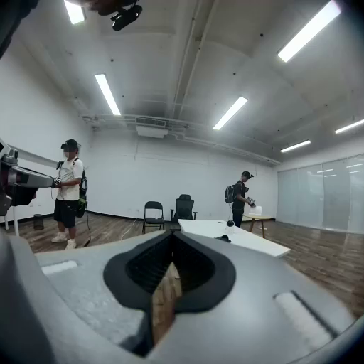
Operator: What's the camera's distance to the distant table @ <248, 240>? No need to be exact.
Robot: roughly 26 inches
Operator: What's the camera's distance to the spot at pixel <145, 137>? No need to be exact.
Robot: roughly 123 inches
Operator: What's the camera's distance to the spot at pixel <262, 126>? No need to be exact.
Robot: roughly 118 inches
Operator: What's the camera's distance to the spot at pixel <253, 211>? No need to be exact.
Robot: roughly 75 inches
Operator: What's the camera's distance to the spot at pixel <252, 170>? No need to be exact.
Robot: roughly 153 inches
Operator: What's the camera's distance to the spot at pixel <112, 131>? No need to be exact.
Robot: roughly 115 inches
